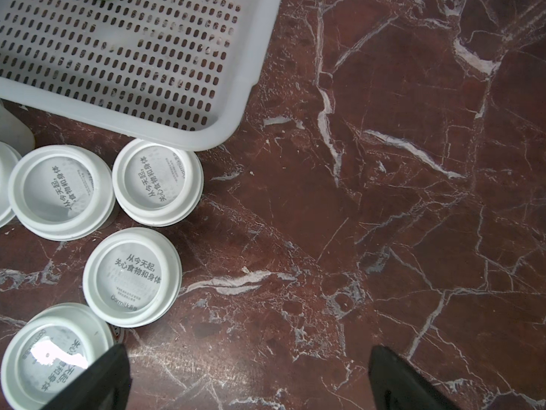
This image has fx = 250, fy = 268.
On screen, is the yogurt lid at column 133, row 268 positioned down or up compared with the pale perforated basket at column 145, row 66? Down
which way must the yogurt lid travel sideways to end up centred in the photo? Right
Would the pale perforated basket at column 145, row 66 have to shift to the right or to the left to be centred horizontally in the shot? Right
For grasp planning: is the width of the yogurt lid less than 7 inches? Yep
